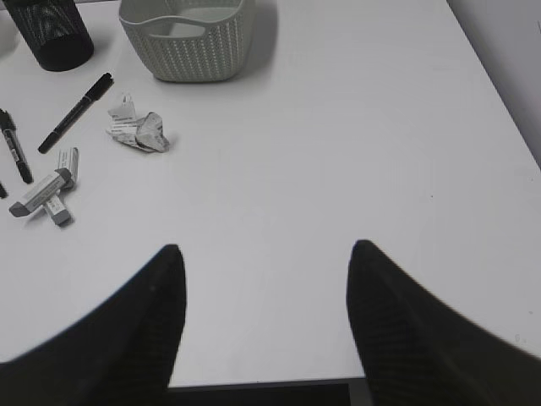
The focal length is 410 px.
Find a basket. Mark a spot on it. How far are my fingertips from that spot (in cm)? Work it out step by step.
Where the fingertips would meet: at (268, 274), depth ~ 12.1 cm
Basket: at (184, 40), depth ~ 47.1 cm
Ahead = object depth - fingertip depth = 47.1 - 12.1 = 35.0 cm
Right of the fingertips ~ -9.8 cm
Down from the fingertips ~ -19.1 cm
Straight-line distance = sqrt(ahead**2 + right**2 + down**2) = sqrt(35.0**2 + (-9.8)**2 + (-19.1)**2) = 41.1 cm
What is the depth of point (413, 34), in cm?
56.5
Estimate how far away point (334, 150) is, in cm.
45.0
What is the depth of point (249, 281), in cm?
36.5
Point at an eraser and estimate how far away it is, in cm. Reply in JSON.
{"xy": [42, 192], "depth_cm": 41.4}
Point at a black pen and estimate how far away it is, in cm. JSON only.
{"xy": [104, 84], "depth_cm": 54.1}
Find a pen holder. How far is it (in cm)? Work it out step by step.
Position in the image: (51, 27)
Edges: (25, 40), (79, 15)
Size in the image = sqrt((79 - 25)**2 + (40 - 15)**2) = 60 px
Actual size ~ 7.6 cm
Depth = focal length * actual size / size in the image = 410 * 7.6 / 60 = 51.9 cm
